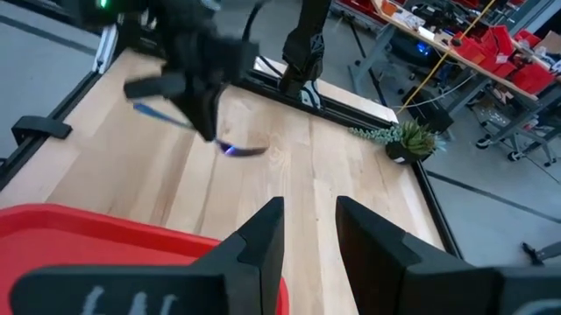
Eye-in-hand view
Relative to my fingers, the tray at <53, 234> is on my left.
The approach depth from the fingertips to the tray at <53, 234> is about 16.8 cm.
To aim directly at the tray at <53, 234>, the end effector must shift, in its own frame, down.
